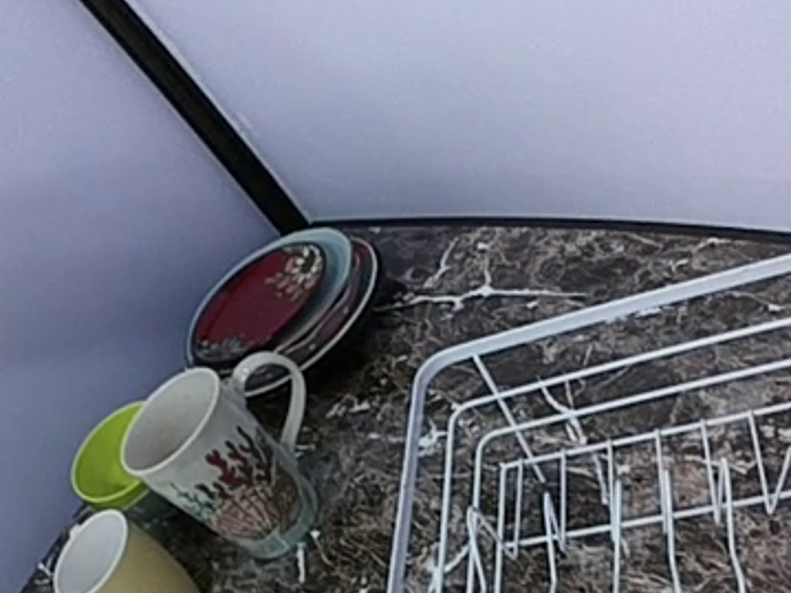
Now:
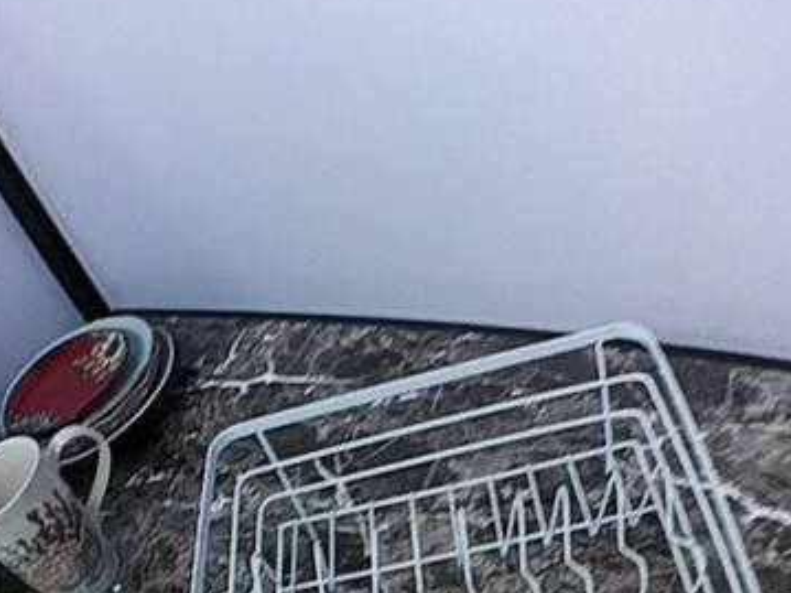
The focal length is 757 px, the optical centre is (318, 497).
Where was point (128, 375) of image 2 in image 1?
[326, 293]
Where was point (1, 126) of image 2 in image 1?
[166, 36]
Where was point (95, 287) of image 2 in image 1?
[288, 198]
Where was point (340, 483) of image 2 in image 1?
[572, 417]
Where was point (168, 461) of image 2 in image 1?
[375, 388]
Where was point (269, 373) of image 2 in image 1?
[486, 286]
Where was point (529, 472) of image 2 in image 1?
out of view
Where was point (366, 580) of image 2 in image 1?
[604, 537]
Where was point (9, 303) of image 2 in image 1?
[196, 221]
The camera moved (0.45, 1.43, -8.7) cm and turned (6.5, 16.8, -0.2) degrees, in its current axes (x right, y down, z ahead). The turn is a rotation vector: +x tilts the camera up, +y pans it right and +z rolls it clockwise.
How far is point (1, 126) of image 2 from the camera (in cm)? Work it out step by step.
Match in image 1: (166, 36)
Lens distortion: too large to triangulate
Estimated depth ≈ 80.2 cm
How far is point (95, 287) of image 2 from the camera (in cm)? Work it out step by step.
Match in image 1: (288, 198)
Lens distortion: too large to triangulate
Estimated depth ≈ 100.1 cm
